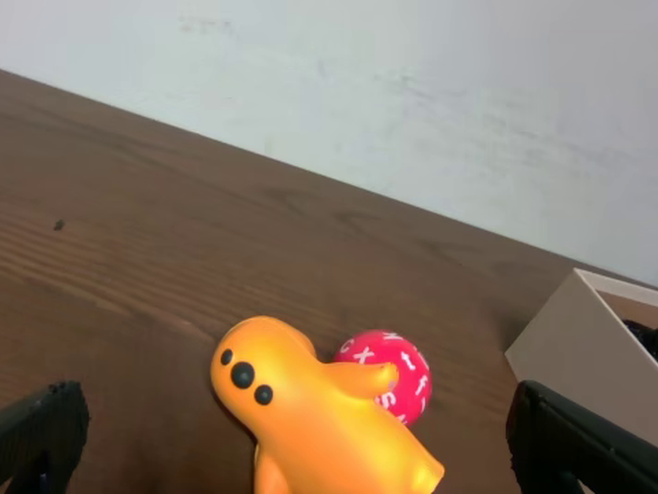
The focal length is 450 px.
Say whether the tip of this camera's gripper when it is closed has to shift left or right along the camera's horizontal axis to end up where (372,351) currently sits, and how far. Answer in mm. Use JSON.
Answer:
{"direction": "right", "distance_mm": 35}

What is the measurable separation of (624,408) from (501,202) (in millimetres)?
390

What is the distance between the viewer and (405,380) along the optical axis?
27.0cm

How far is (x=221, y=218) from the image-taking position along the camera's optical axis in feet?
1.44

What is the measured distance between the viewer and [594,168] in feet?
1.96

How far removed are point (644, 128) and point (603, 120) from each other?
51 millimetres

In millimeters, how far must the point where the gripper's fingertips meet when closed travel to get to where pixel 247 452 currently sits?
182

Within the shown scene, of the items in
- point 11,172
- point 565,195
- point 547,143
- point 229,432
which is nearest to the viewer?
point 229,432

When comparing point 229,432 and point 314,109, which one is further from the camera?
point 314,109

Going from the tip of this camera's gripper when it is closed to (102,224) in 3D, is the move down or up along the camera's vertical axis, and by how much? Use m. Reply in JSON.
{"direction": "up", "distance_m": 0.054}

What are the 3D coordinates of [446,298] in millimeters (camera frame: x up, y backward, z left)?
(-52, -465, -118)

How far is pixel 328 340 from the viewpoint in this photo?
35.1 centimetres

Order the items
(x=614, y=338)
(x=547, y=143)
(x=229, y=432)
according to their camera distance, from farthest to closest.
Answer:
(x=547, y=143), (x=614, y=338), (x=229, y=432)

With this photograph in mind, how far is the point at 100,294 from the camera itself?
304 millimetres

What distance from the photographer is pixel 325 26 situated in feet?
1.68

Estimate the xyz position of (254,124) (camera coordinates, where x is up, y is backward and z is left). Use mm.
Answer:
(160, -574, 99)

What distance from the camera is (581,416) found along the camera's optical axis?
0.08 metres

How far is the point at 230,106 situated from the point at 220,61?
56 millimetres

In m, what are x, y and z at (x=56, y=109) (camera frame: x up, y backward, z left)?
(0.167, -0.508, 0.329)

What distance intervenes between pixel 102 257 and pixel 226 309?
0.11 meters

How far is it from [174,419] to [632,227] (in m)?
0.65

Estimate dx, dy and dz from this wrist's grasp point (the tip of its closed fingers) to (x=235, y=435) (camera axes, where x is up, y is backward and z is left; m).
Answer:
(-0.077, -0.162, 0.046)

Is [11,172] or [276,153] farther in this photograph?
[276,153]

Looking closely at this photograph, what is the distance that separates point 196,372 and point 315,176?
1.223 feet

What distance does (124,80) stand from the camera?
0.55m

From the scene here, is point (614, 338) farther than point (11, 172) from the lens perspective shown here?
No

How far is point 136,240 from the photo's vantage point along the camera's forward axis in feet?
1.20
